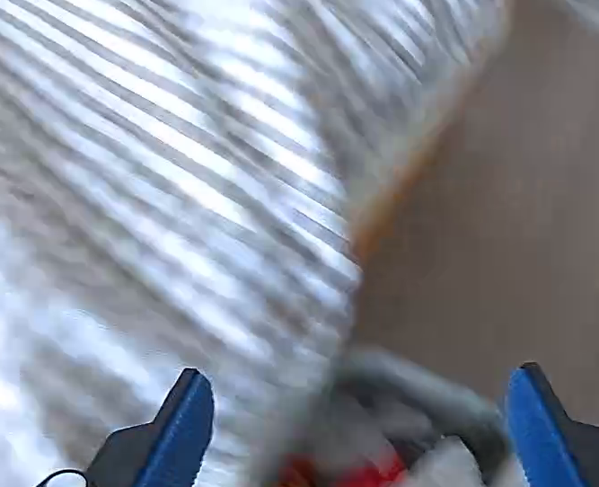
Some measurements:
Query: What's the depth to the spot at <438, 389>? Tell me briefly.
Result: 17.7 in from the camera.
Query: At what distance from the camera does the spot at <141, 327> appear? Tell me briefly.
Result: I'd estimate 7.4 in.
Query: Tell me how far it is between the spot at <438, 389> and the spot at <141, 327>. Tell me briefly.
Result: It comes to 12.8 in.
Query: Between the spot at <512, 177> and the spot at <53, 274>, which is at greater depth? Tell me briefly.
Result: Looks like the spot at <512, 177>.
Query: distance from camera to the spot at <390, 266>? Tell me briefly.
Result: Its depth is about 27.6 in.
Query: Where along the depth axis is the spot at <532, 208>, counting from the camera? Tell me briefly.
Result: The depth is 29.4 in.
